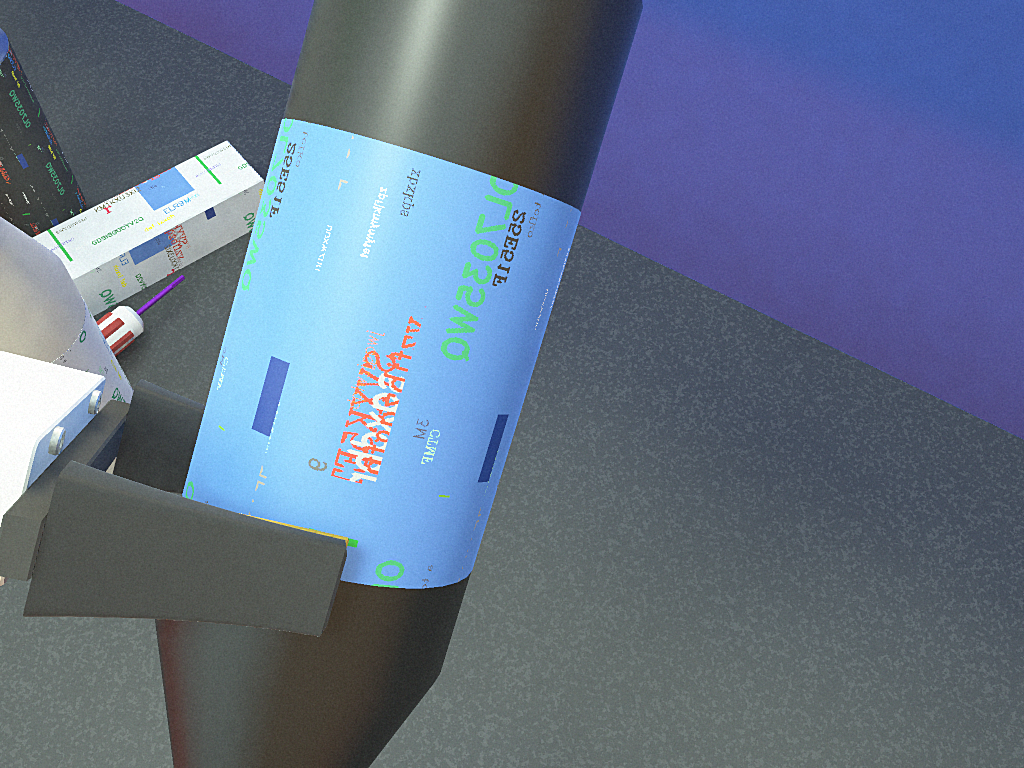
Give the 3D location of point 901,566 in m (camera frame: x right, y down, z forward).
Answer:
(0.205, 0.096, 0.536)

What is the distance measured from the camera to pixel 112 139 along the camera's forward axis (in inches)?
27.52

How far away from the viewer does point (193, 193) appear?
62.3 cm

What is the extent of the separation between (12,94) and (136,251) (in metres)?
0.106

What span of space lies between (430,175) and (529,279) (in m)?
0.027

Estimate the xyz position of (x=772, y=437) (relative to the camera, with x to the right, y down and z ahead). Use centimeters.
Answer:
(14.8, 3.0, 57.8)

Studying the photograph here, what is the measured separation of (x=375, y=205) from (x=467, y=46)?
3.0 cm

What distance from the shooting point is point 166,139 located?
2.296ft

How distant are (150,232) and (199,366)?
86 mm

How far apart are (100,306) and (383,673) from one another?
19.37 inches

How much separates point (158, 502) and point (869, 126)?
58.4cm

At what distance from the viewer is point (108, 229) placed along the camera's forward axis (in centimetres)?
60.7

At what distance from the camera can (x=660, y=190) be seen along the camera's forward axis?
2.586 feet

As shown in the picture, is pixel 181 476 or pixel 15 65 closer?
pixel 181 476

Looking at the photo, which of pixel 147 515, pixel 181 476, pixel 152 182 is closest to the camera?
pixel 147 515

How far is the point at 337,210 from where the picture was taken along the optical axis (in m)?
0.173

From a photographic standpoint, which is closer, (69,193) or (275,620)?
(275,620)

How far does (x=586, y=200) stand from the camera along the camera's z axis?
846 millimetres

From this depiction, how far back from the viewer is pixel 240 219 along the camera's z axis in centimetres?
64.2

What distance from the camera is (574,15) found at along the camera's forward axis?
173mm

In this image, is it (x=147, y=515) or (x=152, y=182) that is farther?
(x=152, y=182)

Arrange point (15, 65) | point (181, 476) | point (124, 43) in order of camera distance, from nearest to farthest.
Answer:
point (181, 476)
point (15, 65)
point (124, 43)

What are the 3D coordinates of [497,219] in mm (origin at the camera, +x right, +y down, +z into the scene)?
(-2, -28, 175)
